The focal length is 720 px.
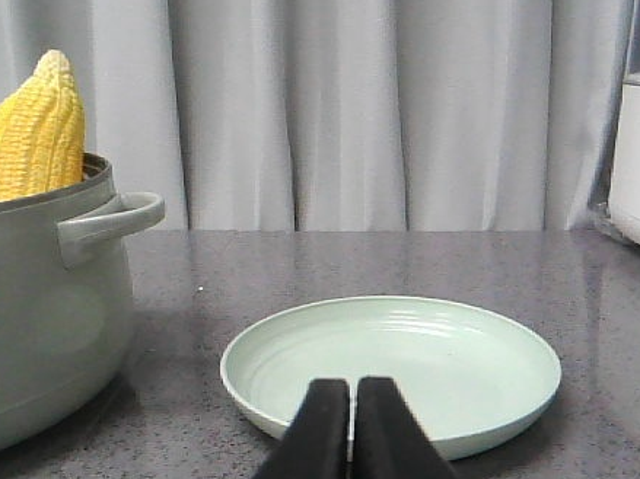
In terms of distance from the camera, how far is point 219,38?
2.587 feet

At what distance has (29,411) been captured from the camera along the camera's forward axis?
36.7cm

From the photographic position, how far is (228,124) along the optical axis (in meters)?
0.812

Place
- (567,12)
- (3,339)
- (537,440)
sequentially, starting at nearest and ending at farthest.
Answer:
(3,339) → (537,440) → (567,12)

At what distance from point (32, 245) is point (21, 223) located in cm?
1.2

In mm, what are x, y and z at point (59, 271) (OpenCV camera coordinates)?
(-131, 16, 374)

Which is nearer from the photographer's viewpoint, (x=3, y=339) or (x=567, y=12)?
(x=3, y=339)

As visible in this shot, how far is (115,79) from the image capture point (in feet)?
2.594

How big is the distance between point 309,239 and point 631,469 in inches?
18.81

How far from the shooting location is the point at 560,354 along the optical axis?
0.485 meters

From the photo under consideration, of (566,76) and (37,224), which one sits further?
(566,76)

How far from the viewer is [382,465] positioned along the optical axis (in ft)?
0.291

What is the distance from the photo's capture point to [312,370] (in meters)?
0.454

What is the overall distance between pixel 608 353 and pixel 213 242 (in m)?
0.440

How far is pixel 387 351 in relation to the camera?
0.478 metres

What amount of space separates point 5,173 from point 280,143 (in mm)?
405

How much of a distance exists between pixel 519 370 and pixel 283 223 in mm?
442

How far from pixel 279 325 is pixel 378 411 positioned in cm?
39.0

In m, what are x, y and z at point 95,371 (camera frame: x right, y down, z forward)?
(-0.122, 0.073, 0.403)

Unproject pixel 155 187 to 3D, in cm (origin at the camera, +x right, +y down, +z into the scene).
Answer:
(-18.3, -5.8, 82.3)

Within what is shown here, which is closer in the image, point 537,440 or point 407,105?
point 537,440

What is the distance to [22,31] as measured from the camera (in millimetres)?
777

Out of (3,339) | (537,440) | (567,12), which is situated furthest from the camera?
(567,12)
